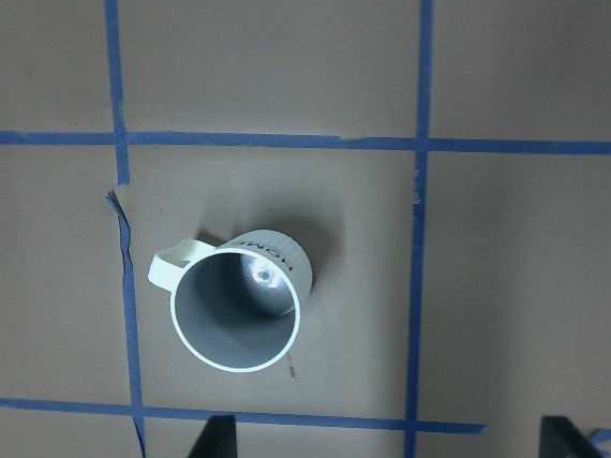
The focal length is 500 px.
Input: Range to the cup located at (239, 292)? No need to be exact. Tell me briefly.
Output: The cup located at (239, 292) sits 0.37 metres from the camera.
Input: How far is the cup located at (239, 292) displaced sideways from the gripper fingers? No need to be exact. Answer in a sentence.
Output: The off-center distance of the cup located at (239, 292) from the gripper centerline is 0.09 metres to the left.
